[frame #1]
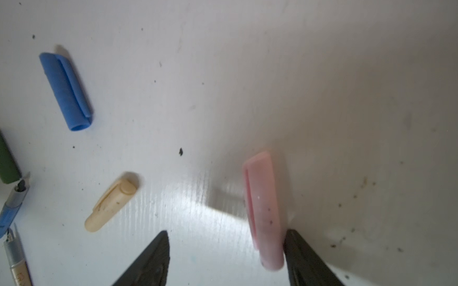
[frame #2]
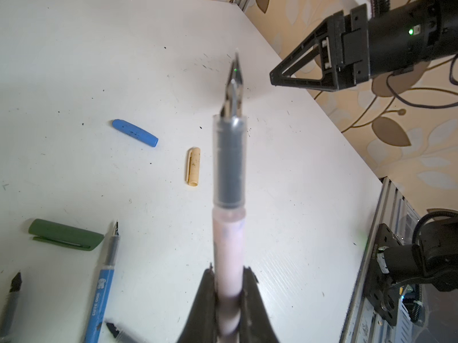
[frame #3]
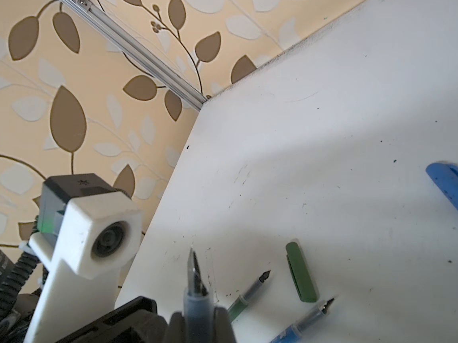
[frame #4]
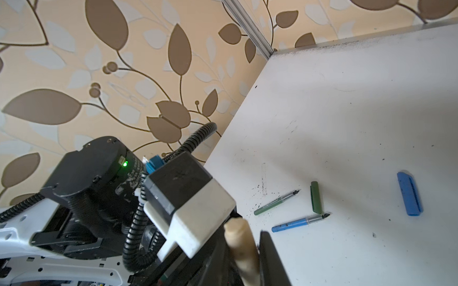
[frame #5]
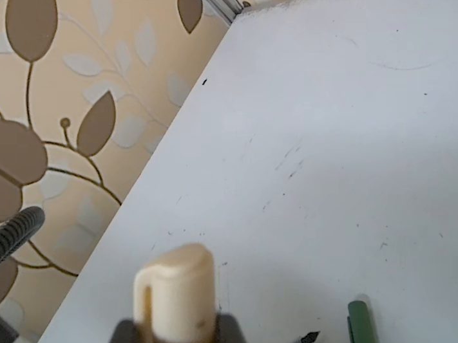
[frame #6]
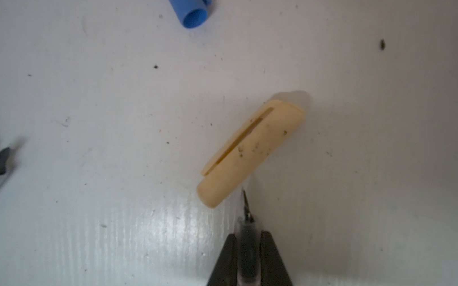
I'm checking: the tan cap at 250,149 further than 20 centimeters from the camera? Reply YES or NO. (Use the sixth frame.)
NO

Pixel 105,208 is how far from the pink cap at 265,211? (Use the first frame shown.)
~12 centimeters

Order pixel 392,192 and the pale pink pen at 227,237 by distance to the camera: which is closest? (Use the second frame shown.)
Should be the pale pink pen at 227,237.

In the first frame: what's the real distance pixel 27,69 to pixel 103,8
Approximately 10 centimeters.

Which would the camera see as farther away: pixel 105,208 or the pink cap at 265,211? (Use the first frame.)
Pixel 105,208 is further.

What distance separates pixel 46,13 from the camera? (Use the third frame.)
Around 61 centimeters.

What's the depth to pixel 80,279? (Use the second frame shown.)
The camera is 18 centimeters from pixel 80,279.

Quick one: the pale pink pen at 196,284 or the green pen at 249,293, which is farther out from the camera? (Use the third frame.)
My answer is the green pen.

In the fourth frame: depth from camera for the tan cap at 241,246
That's 8 centimeters.

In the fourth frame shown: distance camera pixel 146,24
I'd say 59 centimeters.

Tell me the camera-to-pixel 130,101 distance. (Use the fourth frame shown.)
Roughly 62 centimeters.

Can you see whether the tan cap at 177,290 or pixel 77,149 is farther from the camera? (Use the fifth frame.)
Pixel 77,149.

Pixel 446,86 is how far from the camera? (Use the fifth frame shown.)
The depth is 39 centimeters.

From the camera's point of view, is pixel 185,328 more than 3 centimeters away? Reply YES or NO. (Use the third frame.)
YES

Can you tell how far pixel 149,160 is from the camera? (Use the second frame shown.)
Roughly 26 centimeters.

